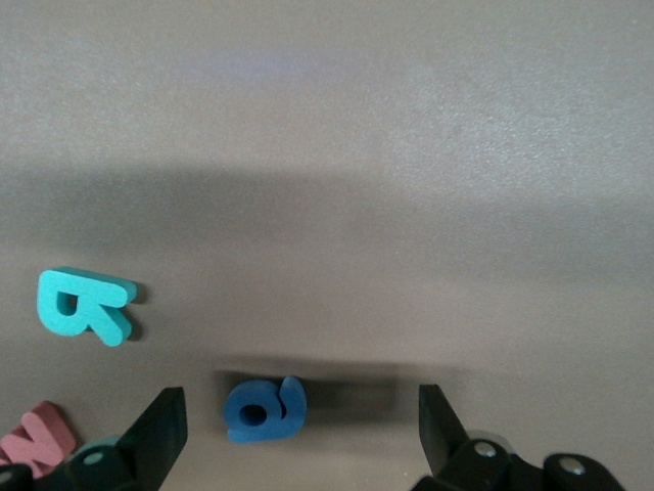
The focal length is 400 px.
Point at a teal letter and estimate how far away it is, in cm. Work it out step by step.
Position in the image: (87, 305)
Edge pixels: (79, 334), (91, 272)
Span in pixels = √((91 - 79)² + (334 - 272)²) = 63 px
True span ≈ 2.4 cm
Depth = focal length × true span / span in pixels = 400 × 2.4 / 63 = 15.2 cm
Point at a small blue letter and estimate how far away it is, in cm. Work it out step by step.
Position in the image: (267, 410)
Edge pixels: (222, 413), (307, 406)
Span in pixels = √((307 - 222)² + (413 - 406)²) = 85 px
True span ≈ 3.4 cm
Depth = focal length × true span / span in pixels = 400 × 3.4 / 85 = 16.0 cm
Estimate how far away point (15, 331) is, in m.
0.161
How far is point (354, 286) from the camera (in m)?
0.155
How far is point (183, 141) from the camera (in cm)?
14.6
